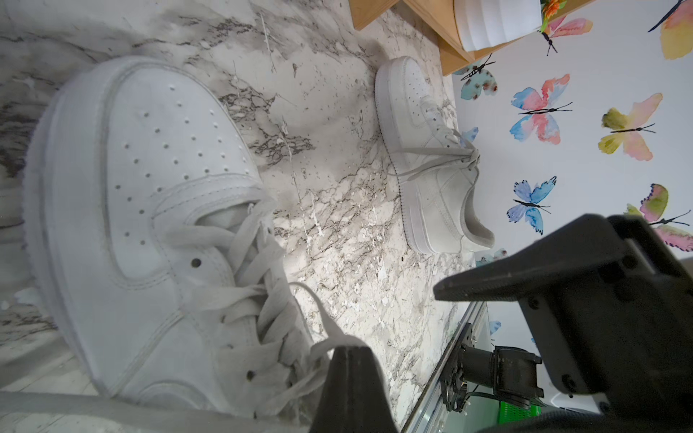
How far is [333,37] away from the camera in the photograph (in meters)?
0.292

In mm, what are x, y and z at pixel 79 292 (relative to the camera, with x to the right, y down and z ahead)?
(-113, 28, 101)

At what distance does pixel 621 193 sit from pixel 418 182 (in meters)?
0.555

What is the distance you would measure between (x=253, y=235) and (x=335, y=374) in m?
0.070

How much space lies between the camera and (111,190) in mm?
102

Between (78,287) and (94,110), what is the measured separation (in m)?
0.069

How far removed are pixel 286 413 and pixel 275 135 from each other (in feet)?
0.641

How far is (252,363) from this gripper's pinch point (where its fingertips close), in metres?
0.041

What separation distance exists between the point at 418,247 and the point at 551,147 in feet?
1.662

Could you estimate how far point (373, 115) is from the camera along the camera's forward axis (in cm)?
34.9

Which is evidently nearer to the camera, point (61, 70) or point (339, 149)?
point (61, 70)

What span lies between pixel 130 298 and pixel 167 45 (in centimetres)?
15.5

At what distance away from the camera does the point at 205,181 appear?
0.116 metres

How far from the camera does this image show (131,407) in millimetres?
98

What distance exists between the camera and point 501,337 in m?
0.763

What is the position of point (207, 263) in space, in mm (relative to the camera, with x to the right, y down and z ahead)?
(-64, 18, 108)

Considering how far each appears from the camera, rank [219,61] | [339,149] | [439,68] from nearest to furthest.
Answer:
[219,61] → [339,149] → [439,68]

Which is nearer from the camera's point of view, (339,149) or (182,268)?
(182,268)

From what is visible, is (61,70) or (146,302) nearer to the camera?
(146,302)

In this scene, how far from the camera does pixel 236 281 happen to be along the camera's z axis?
112mm

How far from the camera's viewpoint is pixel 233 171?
126 millimetres

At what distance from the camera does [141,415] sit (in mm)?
95

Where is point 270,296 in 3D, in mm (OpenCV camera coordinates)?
(-36, 32, 111)

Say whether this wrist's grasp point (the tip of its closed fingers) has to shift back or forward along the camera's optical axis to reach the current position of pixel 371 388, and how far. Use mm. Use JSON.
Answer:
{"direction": "back", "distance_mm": 24}

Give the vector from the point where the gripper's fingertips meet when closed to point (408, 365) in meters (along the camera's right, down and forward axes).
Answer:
(0.090, 0.158, 0.279)

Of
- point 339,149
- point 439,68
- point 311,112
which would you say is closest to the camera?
point 311,112

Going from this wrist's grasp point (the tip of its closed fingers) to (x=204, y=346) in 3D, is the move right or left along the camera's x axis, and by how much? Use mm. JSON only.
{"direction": "left", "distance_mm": 62}
